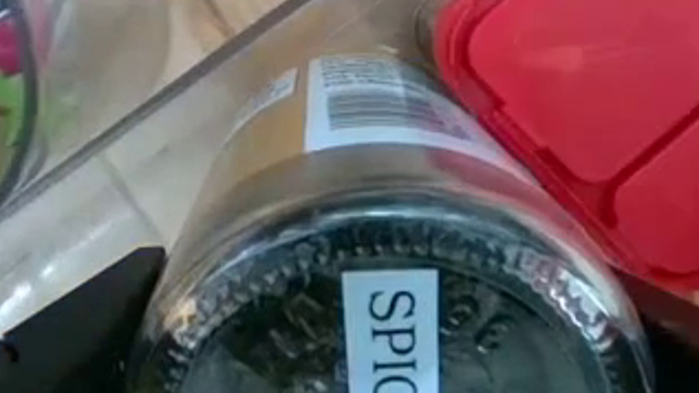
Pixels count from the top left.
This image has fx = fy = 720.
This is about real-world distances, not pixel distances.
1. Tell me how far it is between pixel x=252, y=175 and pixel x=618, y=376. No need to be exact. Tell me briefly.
It's about 2 inches.
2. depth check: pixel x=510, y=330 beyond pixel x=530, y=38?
no
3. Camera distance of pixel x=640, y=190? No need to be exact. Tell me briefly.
Pixel x=640, y=190 sits about 5 inches away.
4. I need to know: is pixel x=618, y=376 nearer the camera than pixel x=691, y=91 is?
yes
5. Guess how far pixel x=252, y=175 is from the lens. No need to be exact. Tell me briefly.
3 inches.
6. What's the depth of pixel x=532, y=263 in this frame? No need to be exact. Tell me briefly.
3 inches, roughly.
